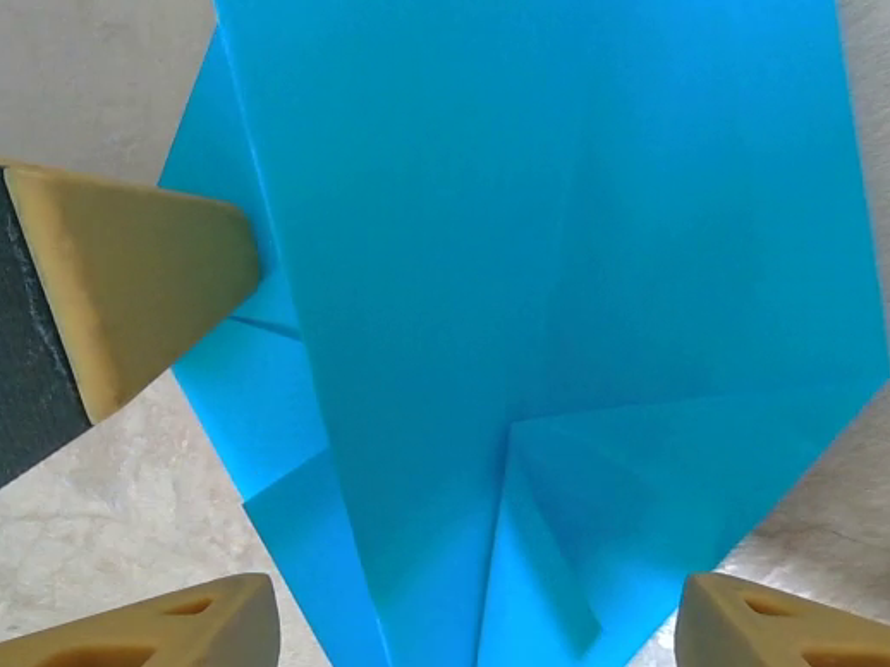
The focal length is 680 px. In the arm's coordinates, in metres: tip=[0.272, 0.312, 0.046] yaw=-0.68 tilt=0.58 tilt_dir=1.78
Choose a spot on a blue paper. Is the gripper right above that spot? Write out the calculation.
Blue paper: at (548, 188)
Spot straight below the gripper: (528, 558)
Offset right in the picture ≈ 0.003 m
Offset up in the picture ≈ 0.058 m
Picture right, in the arm's axes = (cos(yaw), sin(yaw)) = (cos(-0.68), sin(-0.68)) = (0.778, -0.629)
Picture up, in the arm's axes = (-sin(yaw), cos(yaw)) = (0.629, 0.778)
Move = offset right · picture right + offset up · picture up = 0.003 · (0.778, -0.629) + 0.058 · (0.629, 0.778) = (0.039, 0.043) m
Goal = tip + move = (0.272, 0.312) + (0.039, 0.043) = (0.311, 0.355) m
Length of the move = √(0.039² + 0.043²) = 0.058 m
Lined up (within 0.02 m)? 0.058 ≥ 0.02, so no
